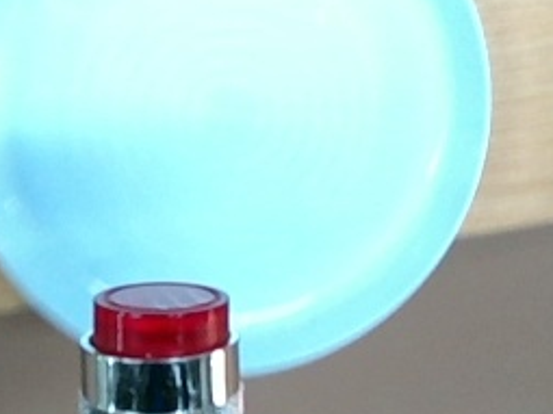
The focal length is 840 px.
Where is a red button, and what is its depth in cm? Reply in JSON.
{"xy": [142, 321], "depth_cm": 13.8}
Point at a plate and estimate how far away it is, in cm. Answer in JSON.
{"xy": [224, 83], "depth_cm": 29.2}
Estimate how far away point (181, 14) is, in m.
0.284
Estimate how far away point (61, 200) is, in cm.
28.9
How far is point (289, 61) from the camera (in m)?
0.294
